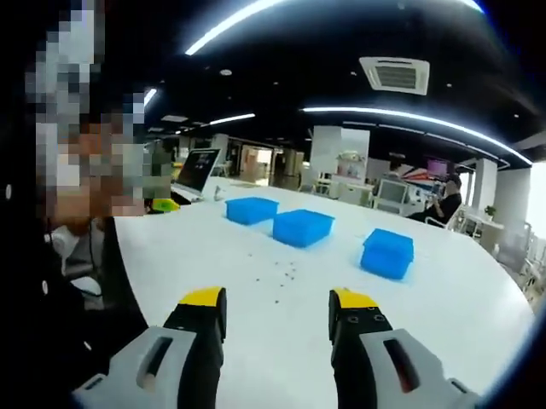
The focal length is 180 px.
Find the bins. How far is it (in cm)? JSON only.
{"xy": [252, 210], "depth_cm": 54.7}
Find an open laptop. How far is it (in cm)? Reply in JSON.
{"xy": [196, 170], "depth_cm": 83.4}
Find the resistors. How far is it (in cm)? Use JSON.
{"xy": [286, 274], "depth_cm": 31.3}
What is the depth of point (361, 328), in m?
0.061
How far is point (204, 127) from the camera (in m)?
4.507
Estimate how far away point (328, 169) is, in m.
4.409
